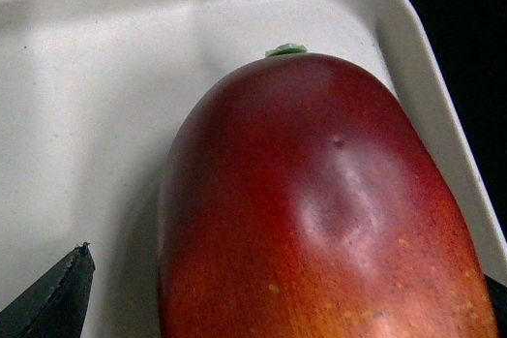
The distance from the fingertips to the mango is 39 millimetres.
